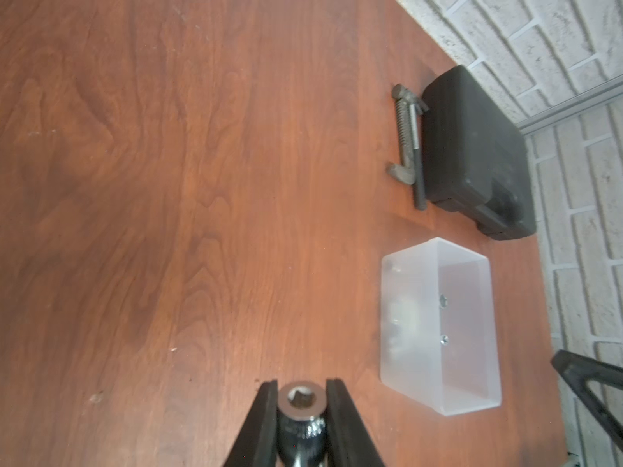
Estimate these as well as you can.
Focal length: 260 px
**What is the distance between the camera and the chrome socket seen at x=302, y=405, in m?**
around 0.07 metres

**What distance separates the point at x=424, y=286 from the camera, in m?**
around 0.25 metres

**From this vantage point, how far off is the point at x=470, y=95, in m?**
around 0.38 metres

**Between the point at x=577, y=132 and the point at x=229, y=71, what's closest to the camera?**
the point at x=229, y=71

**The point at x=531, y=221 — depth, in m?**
around 0.44 metres

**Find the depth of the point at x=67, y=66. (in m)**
around 0.17 metres

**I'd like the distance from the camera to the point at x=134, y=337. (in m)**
around 0.16 metres

